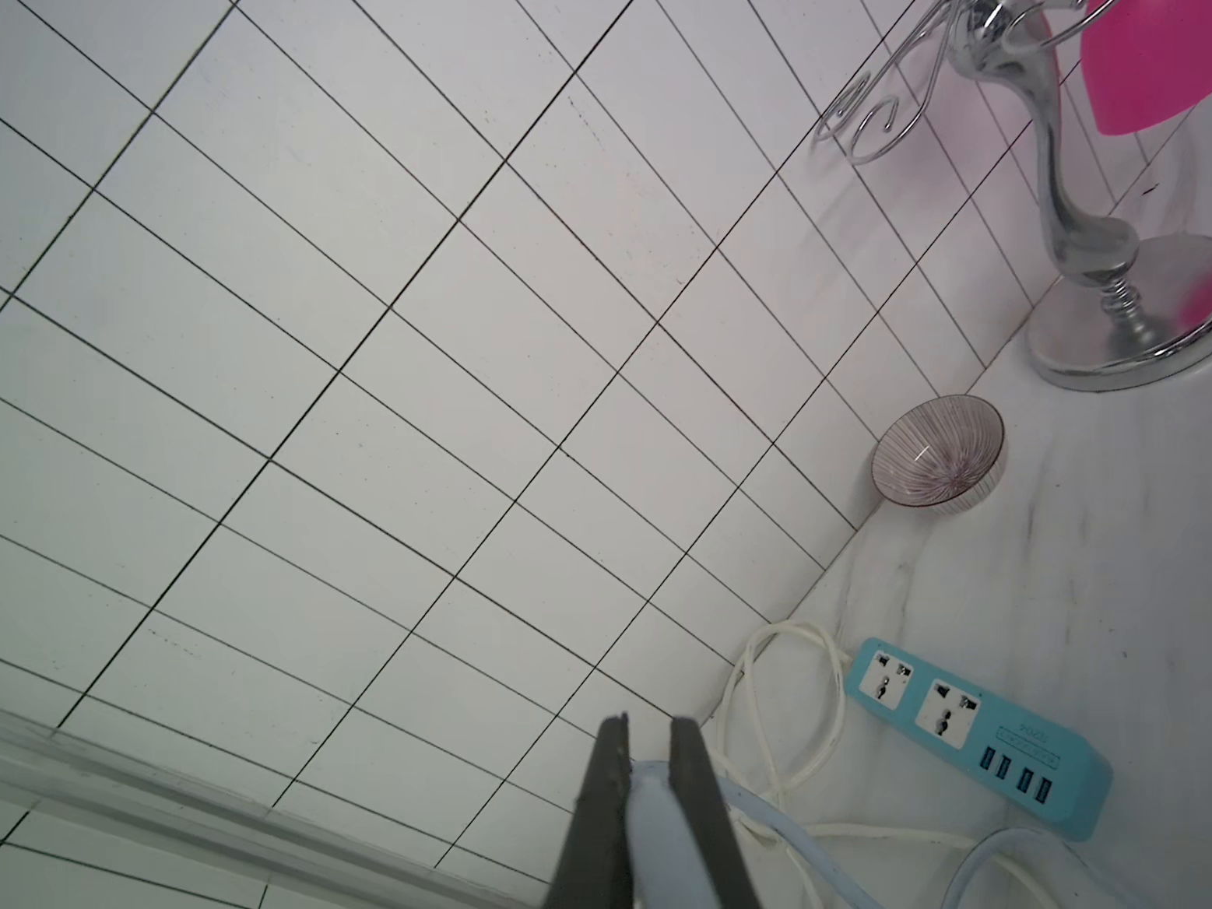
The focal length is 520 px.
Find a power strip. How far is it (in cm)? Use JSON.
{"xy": [1008, 748], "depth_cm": 31.1}
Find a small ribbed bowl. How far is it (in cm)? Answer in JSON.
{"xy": [940, 453], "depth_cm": 48.2}
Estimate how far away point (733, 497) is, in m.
0.50
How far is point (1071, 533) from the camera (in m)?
0.38
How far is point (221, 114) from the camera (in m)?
0.32
